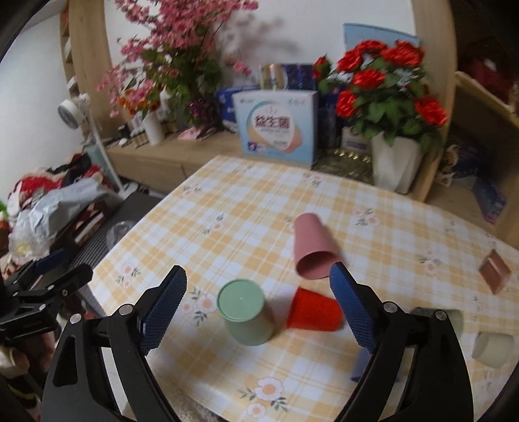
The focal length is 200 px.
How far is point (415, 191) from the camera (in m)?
0.438
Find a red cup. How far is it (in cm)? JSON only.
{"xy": [312, 311], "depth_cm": 22.6}
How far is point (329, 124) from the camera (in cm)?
63.3
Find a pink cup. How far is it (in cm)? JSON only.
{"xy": [312, 261], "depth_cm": 33.2}
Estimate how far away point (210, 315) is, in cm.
29.0
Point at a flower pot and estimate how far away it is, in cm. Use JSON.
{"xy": [395, 164], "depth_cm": 41.0}
